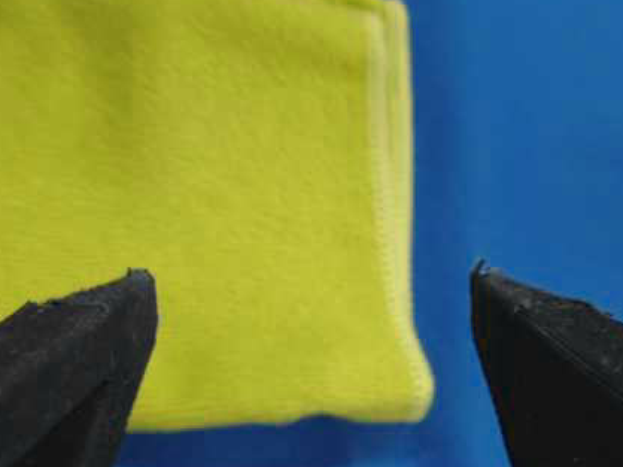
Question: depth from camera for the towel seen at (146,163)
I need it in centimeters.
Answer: about 26.3 cm

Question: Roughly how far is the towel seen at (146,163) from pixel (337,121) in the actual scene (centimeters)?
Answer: about 5.5 cm

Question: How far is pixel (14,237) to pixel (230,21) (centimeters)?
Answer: about 8.6 cm

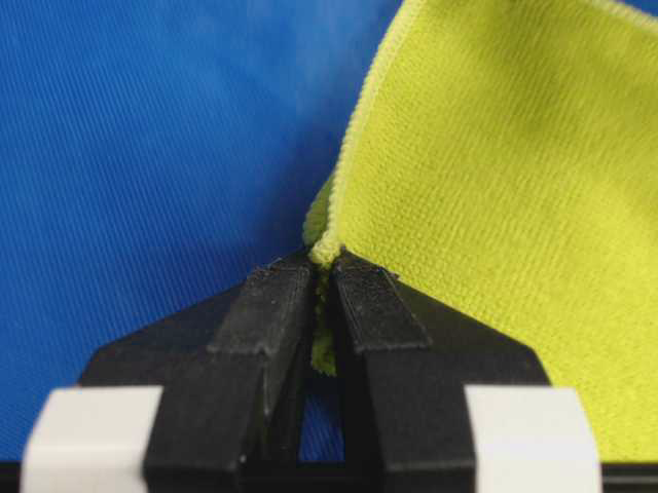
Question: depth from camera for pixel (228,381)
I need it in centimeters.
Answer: about 7.6 cm

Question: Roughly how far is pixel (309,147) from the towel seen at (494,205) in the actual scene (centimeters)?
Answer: about 5.2 cm

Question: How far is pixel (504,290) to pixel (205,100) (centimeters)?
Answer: about 9.6 cm

